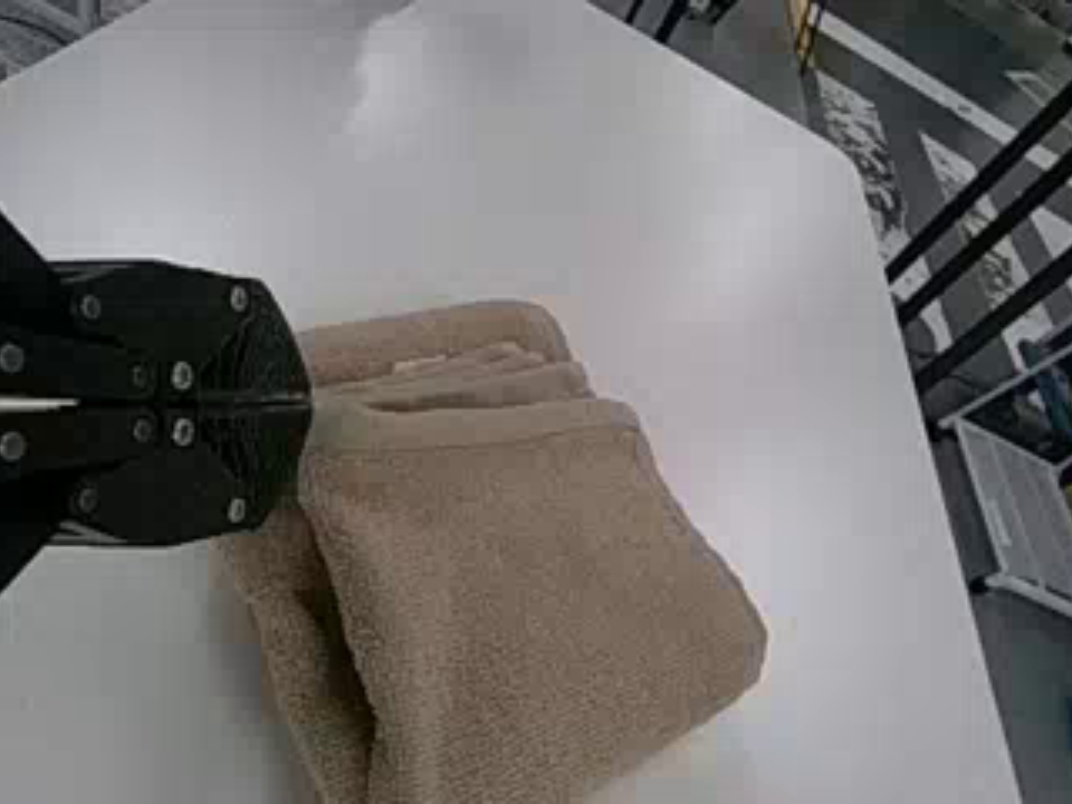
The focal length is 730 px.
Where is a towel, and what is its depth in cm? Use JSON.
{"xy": [510, 628], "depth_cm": 25.5}
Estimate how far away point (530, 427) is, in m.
0.304
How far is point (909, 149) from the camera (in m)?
3.560
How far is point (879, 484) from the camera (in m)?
0.467
